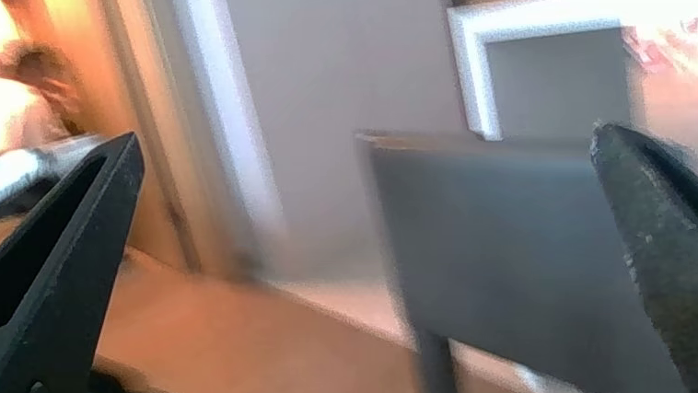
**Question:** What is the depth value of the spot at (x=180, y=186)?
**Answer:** Roughly 2.244 meters

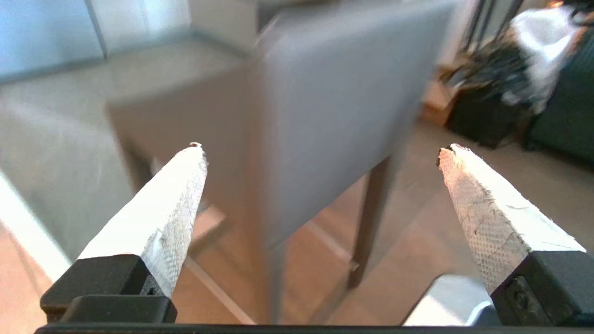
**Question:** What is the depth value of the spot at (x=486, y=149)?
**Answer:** Roughly 1.548 meters

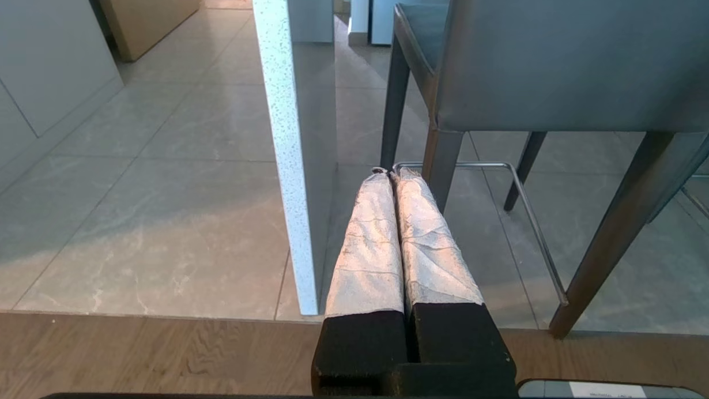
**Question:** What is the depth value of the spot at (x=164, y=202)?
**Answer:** Roughly 1.139 meters

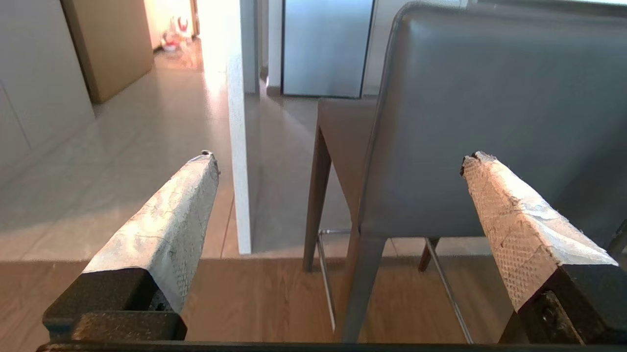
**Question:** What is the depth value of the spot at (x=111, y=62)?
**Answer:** Roughly 2.215 meters

